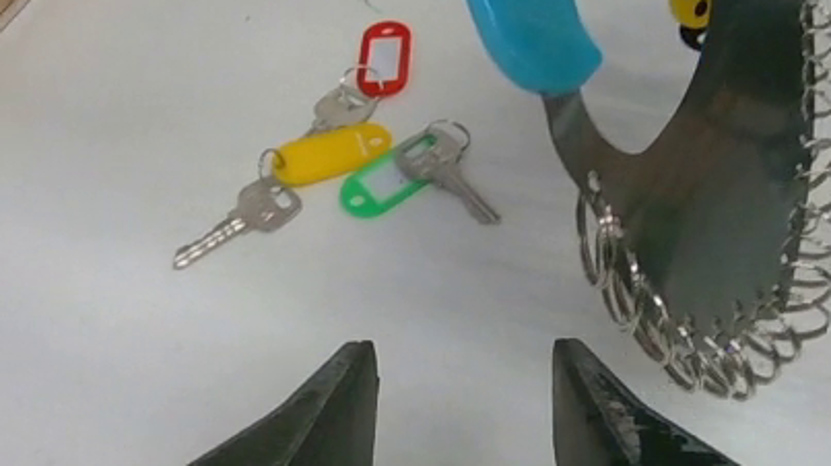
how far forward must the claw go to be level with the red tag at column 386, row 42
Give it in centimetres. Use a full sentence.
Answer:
Counting only the direction the gripper points, the red tag at column 386, row 42 is ahead of the jaw tips by 22.1 centimeters.
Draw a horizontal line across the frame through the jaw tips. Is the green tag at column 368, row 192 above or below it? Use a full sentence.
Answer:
The green tag at column 368, row 192 appears above the jaw tips in the frame.
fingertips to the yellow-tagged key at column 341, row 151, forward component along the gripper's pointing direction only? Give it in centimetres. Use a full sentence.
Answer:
To be level with the yellow-tagged key at column 341, row 151, the gripper must still advance 15.5 centimeters.
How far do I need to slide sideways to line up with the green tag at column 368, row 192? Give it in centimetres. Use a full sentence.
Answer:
Compared with the fingertips, the green tag at column 368, row 192 sits off to the side by 3.7 centimeters left.
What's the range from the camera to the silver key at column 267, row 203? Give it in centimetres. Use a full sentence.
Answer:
The range from the camera to the silver key at column 267, row 203 is 31.2 centimeters.
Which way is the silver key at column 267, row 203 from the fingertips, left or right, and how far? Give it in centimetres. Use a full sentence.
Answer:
The left/right gap between the gripper fingers and the silver key at column 267, row 203 measures 7.7 centimeters left.
